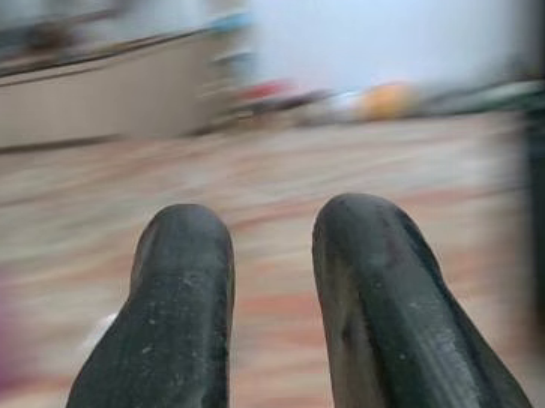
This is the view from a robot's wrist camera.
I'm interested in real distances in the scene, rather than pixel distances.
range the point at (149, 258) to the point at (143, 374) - 0.03 m.
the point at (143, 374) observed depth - 0.06 m.
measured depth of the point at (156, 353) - 0.06 m.
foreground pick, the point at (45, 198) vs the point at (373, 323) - The point at (373, 323).
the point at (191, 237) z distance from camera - 0.09 m.
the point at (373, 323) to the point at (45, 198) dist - 1.06 m.
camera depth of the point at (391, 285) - 0.07 m.
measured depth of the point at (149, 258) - 0.08 m.
